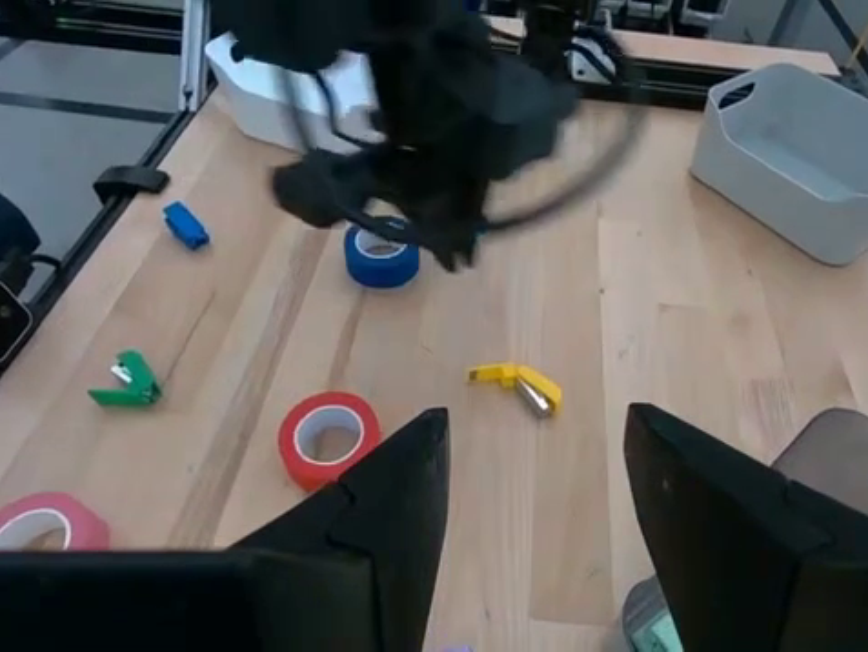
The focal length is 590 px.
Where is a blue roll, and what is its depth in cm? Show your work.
Position in the image: (381, 261)
Opposite edges: (344, 250), (414, 275)
Size in pixels = sqrt((414 - 344)^2 + (275 - 250)^2) = 74 px
Physical size: about 5.8 cm
Depth = focal length * physical size / size in pixels = 590 * 5.8 / 74 = 46.2 cm
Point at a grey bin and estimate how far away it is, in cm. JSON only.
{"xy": [814, 159], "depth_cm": 60.3}
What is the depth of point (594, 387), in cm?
42.6
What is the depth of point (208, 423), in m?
0.39
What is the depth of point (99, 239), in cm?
49.1
